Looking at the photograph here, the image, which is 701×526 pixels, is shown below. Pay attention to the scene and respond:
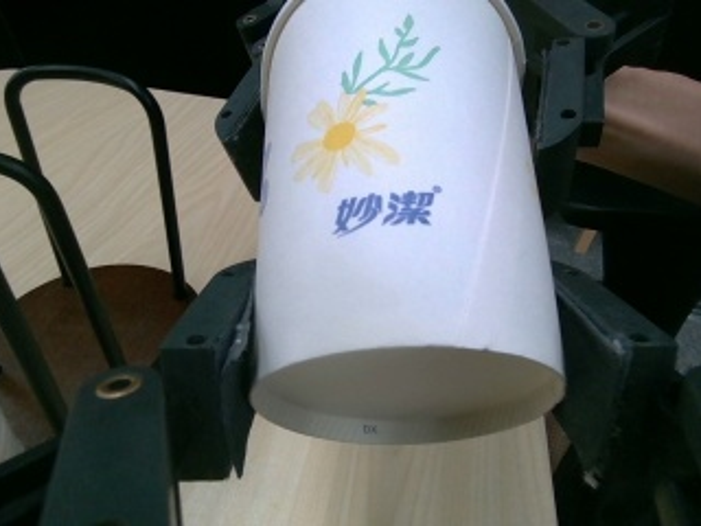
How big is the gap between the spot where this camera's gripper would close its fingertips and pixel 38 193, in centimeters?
11.5

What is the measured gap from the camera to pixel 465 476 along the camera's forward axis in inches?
8.15

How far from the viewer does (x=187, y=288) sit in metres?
0.267

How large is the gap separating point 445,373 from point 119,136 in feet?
1.507

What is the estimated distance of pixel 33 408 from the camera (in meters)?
0.202

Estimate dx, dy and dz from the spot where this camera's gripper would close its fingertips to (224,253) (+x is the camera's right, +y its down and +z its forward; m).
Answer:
(-0.094, -0.013, 0.204)

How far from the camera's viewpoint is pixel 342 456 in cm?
20.9

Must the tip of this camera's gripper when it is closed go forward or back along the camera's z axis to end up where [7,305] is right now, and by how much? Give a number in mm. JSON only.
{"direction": "forward", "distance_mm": 18}

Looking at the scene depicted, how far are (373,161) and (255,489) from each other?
0.570 ft

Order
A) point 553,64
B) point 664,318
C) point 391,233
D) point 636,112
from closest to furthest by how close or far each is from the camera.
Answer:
point 391,233 → point 553,64 → point 636,112 → point 664,318

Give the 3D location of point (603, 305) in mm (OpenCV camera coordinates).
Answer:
(37, 6, 69)

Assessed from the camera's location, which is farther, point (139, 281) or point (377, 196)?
point (139, 281)

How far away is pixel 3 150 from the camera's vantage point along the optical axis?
40.1 centimetres

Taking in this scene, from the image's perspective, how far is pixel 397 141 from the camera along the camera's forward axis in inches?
2.60

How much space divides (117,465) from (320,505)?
162mm

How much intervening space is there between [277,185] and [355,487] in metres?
0.165

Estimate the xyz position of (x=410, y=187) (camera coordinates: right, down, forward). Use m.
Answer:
(0.008, -0.010, 0.063)

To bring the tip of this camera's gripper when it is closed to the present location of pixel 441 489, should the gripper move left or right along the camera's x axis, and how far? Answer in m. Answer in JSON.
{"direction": "right", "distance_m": 0.028}

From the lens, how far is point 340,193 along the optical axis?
6.5 cm

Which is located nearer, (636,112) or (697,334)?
(636,112)

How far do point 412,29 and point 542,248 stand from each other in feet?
0.128

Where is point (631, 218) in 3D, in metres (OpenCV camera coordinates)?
(0.210, -0.033, 0.351)

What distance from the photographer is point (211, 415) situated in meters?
0.065

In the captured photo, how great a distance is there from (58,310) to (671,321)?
48.3 centimetres

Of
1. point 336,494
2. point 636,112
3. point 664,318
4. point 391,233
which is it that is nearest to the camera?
point 391,233

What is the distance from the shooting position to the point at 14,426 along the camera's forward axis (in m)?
0.195

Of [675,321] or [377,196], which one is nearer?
[377,196]
